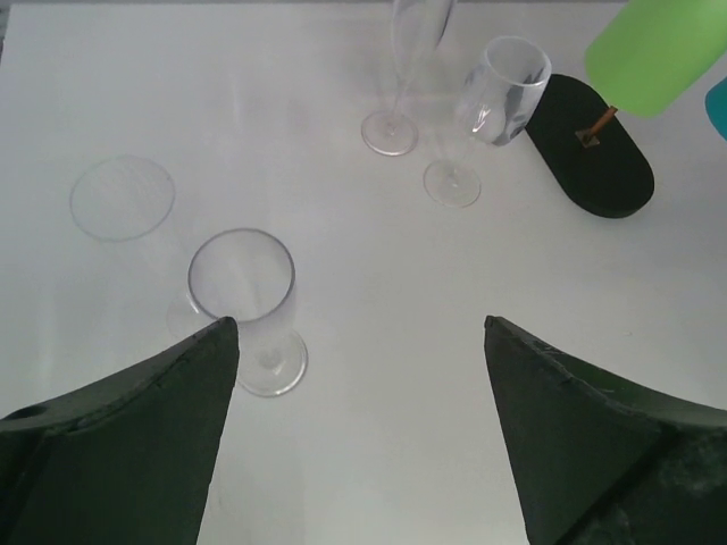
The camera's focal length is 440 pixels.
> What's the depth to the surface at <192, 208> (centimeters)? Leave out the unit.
47.2
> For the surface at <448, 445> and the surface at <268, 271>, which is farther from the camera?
surface at <448, 445>
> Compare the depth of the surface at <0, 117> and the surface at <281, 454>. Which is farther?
surface at <0, 117>
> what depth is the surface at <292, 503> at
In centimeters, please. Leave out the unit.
37.3
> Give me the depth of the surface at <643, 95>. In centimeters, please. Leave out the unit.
34.3
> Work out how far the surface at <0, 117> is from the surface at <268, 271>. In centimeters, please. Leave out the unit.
45.7
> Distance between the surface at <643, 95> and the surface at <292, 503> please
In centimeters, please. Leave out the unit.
43.8
